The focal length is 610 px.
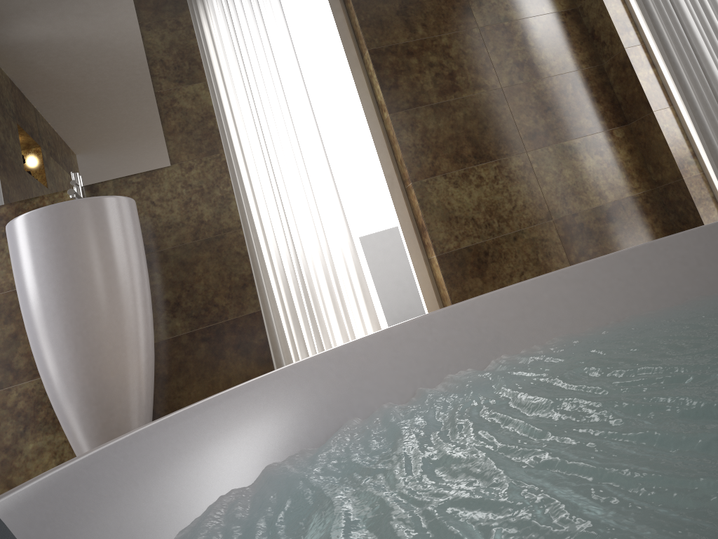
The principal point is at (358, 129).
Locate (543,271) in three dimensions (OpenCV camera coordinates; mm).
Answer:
(878, 674, 2879)

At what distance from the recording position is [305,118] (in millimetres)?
2879

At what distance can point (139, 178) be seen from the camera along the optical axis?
8.69ft

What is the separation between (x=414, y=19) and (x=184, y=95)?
1.24 metres

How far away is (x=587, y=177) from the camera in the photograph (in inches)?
122

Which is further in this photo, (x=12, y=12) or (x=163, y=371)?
(x=12, y=12)

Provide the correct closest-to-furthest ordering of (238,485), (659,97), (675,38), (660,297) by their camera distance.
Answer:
(238,485) < (660,297) < (675,38) < (659,97)

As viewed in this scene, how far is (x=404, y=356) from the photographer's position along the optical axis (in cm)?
125

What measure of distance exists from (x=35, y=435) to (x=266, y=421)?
179 centimetres

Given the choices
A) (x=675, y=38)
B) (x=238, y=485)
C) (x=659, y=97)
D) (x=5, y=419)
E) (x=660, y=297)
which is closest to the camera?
(x=238, y=485)

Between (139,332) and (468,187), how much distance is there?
5.22ft

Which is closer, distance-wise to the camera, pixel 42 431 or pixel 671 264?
pixel 671 264

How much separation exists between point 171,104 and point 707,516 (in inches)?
104

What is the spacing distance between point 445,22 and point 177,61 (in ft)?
4.54

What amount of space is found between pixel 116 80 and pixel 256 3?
0.75 m

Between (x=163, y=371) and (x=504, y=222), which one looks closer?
(x=163, y=371)

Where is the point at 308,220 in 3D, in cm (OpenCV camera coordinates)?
(-23, 40, 269)

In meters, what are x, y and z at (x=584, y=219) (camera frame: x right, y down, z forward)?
(1.12, 0.44, 3.01)

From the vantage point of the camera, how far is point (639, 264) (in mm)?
1393

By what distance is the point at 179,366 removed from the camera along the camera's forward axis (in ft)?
8.03

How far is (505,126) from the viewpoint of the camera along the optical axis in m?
3.08

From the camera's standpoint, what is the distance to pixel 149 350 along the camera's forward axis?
220cm

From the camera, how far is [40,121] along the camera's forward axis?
2.64 meters
